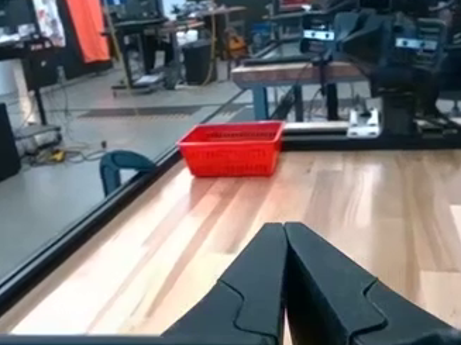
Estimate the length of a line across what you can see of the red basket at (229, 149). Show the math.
Physical span ≈ 14.5 cm
Edges: (181, 152), (279, 148)
Apparent span = sqrt((279 - 181)^2 + (152 - 148)^2) = 98 px
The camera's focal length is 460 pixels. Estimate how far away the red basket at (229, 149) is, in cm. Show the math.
Depth = focal length * physical span / apparent span = 460 * 14.5 / 98 = 68.1 cm
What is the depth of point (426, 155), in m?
0.692
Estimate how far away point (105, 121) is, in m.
4.931
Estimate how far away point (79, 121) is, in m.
4.978
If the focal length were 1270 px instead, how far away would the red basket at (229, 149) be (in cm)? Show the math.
Depth = focal length * physical span / apparent span = 1270 * 14.5 / 98 = 187.9 cm
